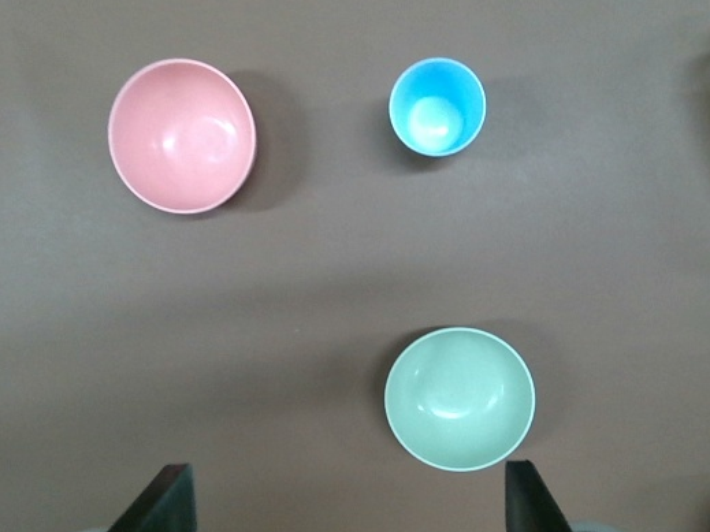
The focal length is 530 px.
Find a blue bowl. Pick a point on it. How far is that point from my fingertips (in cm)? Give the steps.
Where the fingertips would meet: at (351, 468), depth ≈ 16.4 cm
Blue bowl: at (435, 99), depth ≈ 49.5 cm
Forward = object depth - fingertip depth = 49.5 - 16.4 = 33.1 cm
Right of the fingertips ≈ 5.7 cm
Down from the fingertips ≈ -22.5 cm
Total distance = sqrt(forward^2 + right^2 + down^2) = sqrt(33.1^2 + 5.7^2 + (-22.5)^2) = 40.4 cm
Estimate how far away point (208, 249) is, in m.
0.533
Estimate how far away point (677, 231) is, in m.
0.496
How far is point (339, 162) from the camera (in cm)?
51.4
